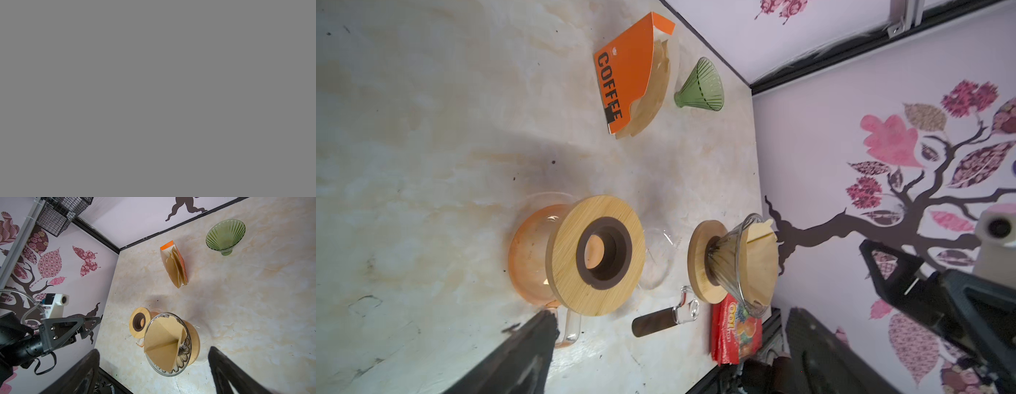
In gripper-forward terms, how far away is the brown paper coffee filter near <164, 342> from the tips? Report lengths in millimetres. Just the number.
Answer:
124
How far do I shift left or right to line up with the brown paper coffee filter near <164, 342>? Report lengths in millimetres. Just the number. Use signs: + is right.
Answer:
29
